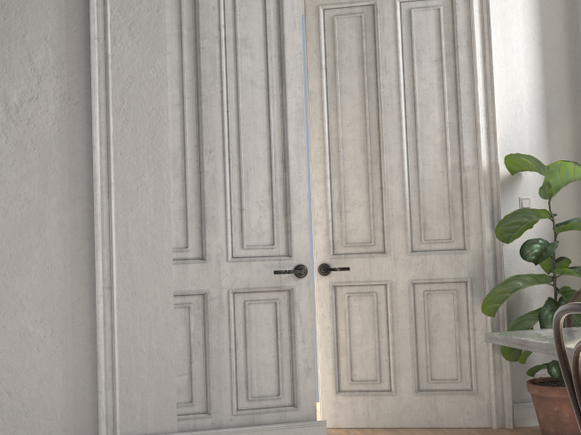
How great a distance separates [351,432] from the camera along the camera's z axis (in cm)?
474

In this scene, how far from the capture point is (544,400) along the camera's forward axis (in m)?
4.27

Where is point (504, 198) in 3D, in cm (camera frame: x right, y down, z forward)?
(131, -11, 479)

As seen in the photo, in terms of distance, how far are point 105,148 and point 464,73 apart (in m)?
2.20

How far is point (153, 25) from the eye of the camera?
443 cm

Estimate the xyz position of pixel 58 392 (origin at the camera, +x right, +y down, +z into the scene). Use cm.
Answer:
(-122, 93, 420)

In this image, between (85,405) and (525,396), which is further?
(525,396)

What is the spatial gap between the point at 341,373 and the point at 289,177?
4.26ft

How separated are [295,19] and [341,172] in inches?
39.0

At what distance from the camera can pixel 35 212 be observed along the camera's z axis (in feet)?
13.9

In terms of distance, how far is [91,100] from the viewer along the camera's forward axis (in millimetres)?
4287

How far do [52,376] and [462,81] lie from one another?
9.62ft

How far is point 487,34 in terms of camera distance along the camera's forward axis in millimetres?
4805

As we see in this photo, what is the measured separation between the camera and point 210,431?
4326 mm

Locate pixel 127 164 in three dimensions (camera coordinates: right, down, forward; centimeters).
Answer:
(-90, -29, 435)

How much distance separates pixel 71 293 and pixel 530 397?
276 cm

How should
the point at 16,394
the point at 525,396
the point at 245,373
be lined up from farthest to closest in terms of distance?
the point at 525,396, the point at 245,373, the point at 16,394

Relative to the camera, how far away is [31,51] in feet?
14.1

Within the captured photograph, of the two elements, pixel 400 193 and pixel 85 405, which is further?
pixel 400 193

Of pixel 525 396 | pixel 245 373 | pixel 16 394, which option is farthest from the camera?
pixel 525 396

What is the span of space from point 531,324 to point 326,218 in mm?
1390

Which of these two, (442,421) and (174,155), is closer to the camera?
(174,155)

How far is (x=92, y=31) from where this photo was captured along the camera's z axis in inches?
170
